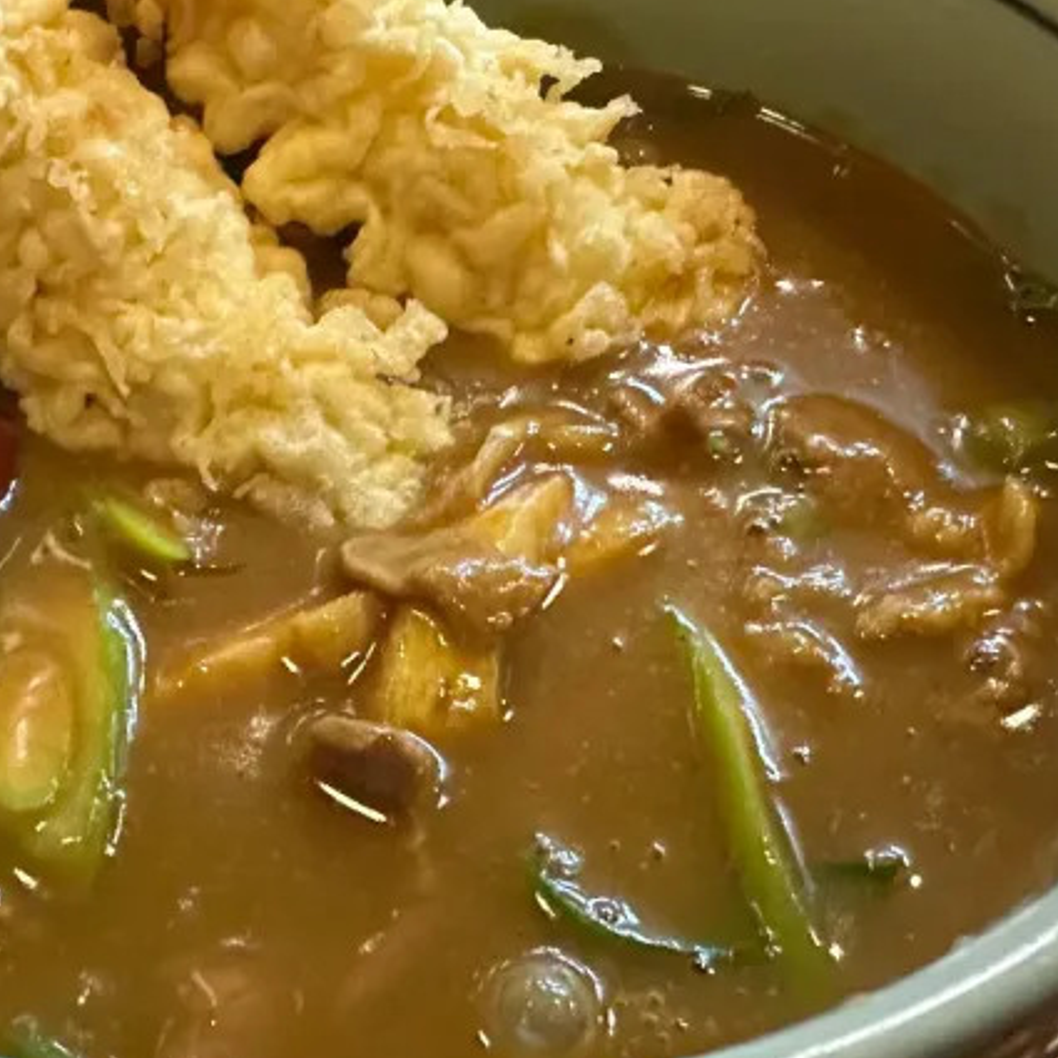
**How far into the scene is the green vegetable in broth at 750,812, counting from the camera?**
0.254 meters

**What's the as-the-crow-flies distance from the green vegetable in broth at 750,812 to the curry udon soup at 474,703?**
0.031 meters

**Range to the curry udon soup?**
0.268 meters

